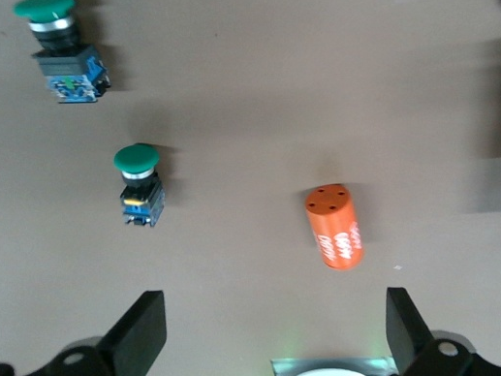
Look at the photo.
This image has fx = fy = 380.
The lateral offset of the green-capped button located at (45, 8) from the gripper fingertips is 17 cm left.
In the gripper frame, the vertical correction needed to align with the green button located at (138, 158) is 4 cm up.
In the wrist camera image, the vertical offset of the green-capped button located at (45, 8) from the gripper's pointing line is 16 cm up.
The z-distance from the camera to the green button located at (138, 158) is 34 cm.
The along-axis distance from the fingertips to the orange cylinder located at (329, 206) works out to 19 cm.
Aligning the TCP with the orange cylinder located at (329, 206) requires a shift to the right.
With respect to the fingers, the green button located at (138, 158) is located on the left.
